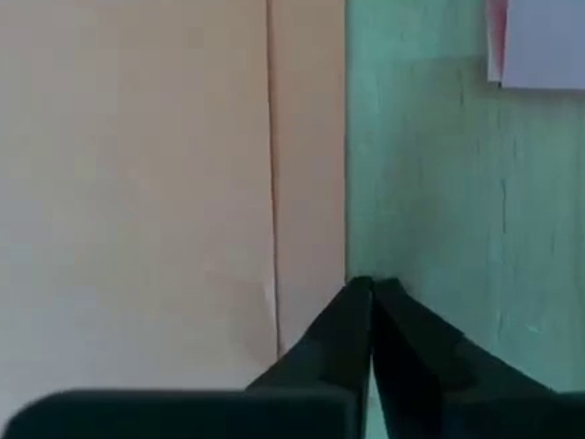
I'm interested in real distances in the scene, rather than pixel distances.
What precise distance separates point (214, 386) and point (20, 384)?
5.3 centimetres

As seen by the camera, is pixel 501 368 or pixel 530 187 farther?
pixel 530 187

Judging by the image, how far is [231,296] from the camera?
0.361 feet

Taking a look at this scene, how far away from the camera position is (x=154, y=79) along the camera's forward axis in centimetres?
11.0

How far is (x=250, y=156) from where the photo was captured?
4.21 inches

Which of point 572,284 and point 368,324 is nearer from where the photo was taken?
point 368,324

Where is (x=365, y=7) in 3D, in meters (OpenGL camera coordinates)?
(0.017, 0.049, -0.100)

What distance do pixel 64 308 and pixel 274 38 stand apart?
0.284ft

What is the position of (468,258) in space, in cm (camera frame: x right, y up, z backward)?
(4.2, -0.9, -10.1)

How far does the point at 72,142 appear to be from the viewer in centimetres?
11.4

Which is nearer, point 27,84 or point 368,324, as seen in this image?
point 368,324

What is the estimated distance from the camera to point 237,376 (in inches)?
4.38

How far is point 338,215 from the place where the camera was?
105mm

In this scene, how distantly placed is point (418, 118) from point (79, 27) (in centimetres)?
8.5

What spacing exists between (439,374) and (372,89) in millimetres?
68

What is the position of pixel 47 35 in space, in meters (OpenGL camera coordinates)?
(-0.060, 0.045, -0.114)

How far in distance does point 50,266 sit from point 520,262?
117 mm

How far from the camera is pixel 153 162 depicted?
0.364ft

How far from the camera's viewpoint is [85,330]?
117mm

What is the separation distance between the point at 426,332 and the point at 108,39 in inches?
3.92

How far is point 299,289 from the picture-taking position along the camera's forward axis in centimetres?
10.7
